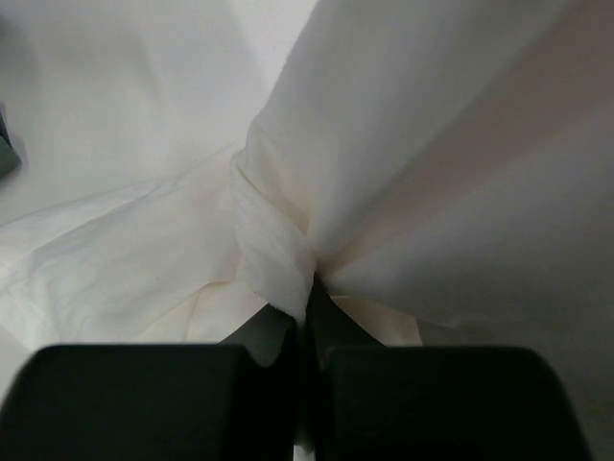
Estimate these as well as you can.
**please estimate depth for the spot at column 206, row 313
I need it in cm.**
24.1 centimeters

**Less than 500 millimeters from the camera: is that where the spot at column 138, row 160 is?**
yes

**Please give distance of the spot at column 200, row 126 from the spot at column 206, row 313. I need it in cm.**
14.1 centimeters

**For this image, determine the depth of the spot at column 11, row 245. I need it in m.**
0.233 meters

